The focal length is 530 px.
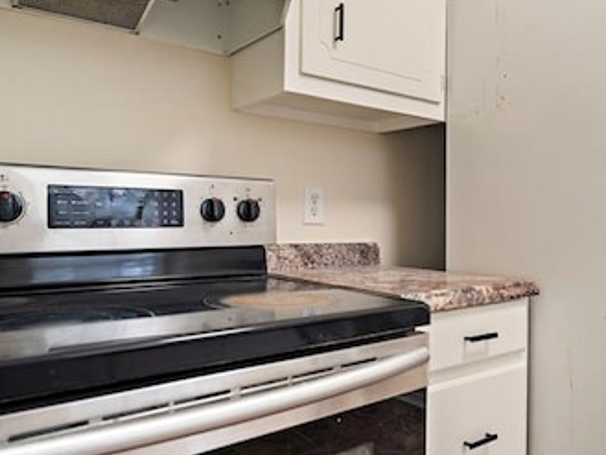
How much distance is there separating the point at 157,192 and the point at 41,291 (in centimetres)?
32

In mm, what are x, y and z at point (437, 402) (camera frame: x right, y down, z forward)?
(299, 386, 1160)

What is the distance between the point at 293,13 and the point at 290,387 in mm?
923

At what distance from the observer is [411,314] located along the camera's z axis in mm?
991

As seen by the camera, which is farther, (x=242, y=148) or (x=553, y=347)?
(x=242, y=148)

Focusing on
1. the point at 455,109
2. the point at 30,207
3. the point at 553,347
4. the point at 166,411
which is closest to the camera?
the point at 166,411

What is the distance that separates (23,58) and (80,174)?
13.3 inches

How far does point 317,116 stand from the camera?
1.69 m

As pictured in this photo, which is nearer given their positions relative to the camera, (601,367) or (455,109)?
(601,367)

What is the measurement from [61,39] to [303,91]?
1.93 ft

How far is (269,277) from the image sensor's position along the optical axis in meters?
1.47

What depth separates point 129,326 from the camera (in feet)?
2.62

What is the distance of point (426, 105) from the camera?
159 cm

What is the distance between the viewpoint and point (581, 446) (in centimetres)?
128

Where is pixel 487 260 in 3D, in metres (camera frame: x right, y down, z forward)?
(0.54, 0.10, 1.51)

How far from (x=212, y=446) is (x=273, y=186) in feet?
2.78

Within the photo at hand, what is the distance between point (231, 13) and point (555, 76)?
0.89 metres

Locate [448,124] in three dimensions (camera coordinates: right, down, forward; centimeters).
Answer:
(46, -32, 163)

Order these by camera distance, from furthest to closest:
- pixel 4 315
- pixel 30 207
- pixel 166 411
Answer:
pixel 30 207 → pixel 4 315 → pixel 166 411

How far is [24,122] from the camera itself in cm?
130

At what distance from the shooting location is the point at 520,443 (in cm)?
135

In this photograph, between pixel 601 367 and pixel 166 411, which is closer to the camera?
pixel 166 411

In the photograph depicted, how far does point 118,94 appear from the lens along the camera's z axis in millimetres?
1409
